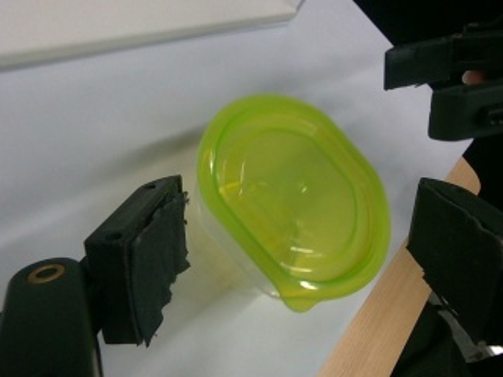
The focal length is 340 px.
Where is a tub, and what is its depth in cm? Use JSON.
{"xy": [296, 204], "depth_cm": 15.9}
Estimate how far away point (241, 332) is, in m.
0.177
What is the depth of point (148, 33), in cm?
22.6
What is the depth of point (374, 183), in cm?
18.7
